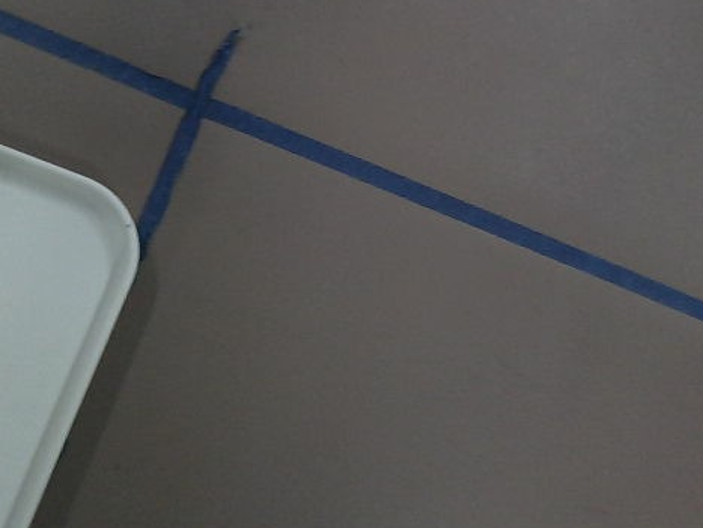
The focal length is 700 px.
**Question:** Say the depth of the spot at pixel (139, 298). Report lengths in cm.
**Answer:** 31.1 cm

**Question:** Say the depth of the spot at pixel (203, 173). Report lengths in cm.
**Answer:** 31.8 cm

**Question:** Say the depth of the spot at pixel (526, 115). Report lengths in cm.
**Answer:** 35.4 cm

